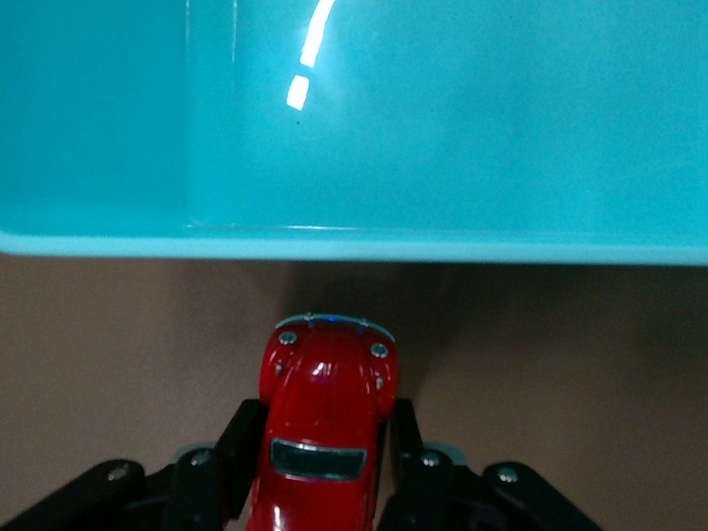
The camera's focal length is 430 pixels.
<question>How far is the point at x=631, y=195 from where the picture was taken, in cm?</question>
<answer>19.1cm.</answer>
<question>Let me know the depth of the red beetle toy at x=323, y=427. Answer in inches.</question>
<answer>I'd say 5.0in.</answer>
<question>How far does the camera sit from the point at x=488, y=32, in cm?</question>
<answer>18.8cm, roughly.</answer>
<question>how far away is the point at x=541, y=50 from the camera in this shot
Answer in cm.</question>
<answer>Around 18.9cm.</answer>
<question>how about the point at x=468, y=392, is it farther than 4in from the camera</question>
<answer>yes</answer>
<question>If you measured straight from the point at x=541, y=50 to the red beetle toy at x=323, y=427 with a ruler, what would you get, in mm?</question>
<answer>About 182mm.</answer>
